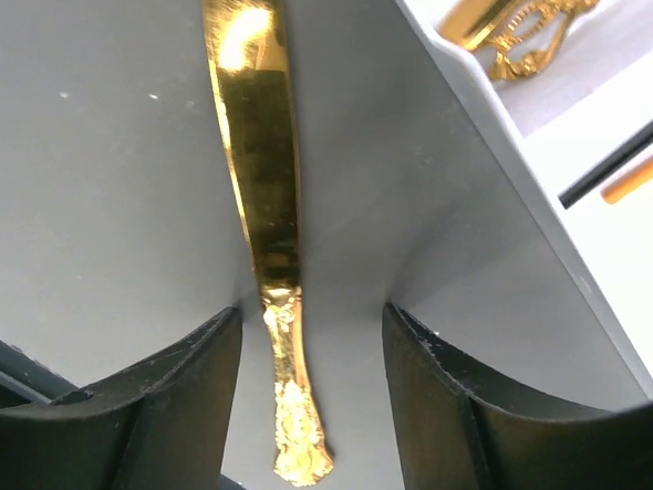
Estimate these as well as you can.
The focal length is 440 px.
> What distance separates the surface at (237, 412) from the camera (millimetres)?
174 mm
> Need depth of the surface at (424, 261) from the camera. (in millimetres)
141 mm
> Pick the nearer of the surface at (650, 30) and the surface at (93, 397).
the surface at (93, 397)
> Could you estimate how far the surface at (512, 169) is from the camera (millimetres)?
125 mm
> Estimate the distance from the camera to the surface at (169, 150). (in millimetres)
120 mm
